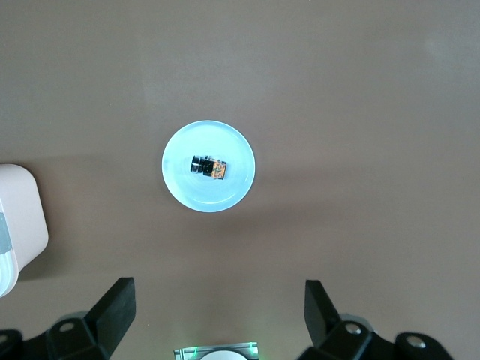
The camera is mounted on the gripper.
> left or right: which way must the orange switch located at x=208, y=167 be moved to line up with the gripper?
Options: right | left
right
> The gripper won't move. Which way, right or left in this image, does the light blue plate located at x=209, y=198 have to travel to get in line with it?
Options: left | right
right
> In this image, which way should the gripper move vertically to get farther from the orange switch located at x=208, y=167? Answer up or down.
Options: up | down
down
